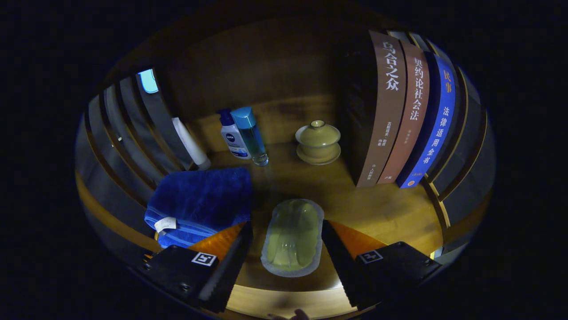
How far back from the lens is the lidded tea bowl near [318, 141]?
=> 9.2 inches
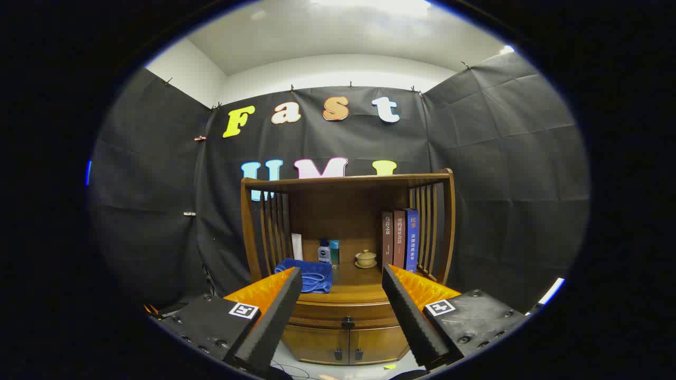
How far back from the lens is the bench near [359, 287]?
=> 18.8 inches
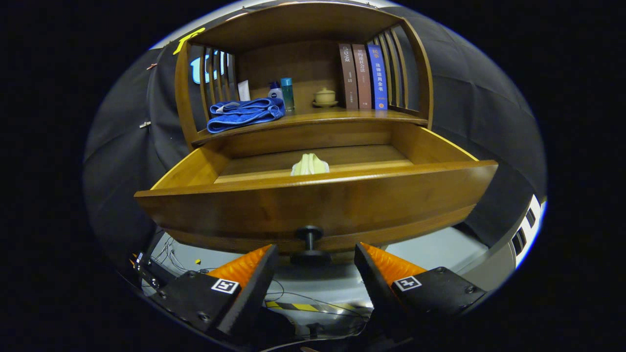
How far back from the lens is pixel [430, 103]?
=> 9.0 inches
